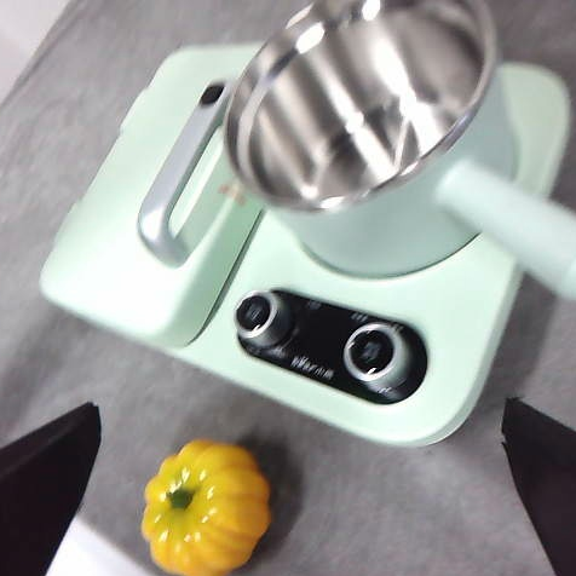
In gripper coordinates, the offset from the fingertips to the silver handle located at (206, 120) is 6.3 cm to the left, 4.5 cm up and 27.9 cm forward.
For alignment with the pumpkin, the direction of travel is left.
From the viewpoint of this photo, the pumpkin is 32.6 cm away.
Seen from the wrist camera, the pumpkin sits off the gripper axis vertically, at 17.4 cm down.
